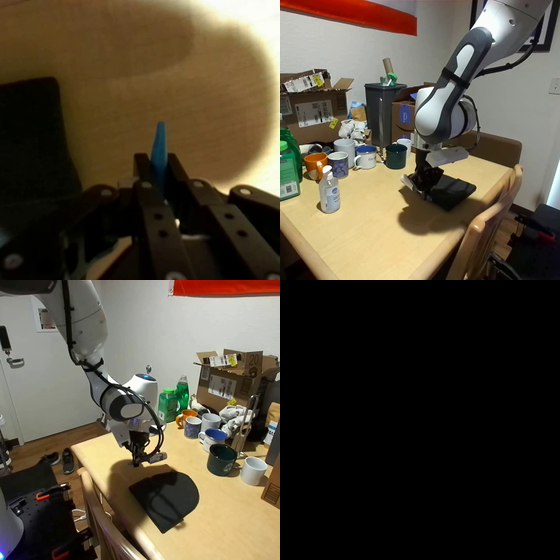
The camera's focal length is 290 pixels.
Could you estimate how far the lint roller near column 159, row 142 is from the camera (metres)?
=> roughly 0.159 m
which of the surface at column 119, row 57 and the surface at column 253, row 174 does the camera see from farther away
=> the surface at column 253, row 174
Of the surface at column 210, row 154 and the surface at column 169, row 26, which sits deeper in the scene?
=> the surface at column 210, row 154
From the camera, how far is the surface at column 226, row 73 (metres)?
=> roughly 0.221 m
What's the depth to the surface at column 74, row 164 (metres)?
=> roughly 0.220 m
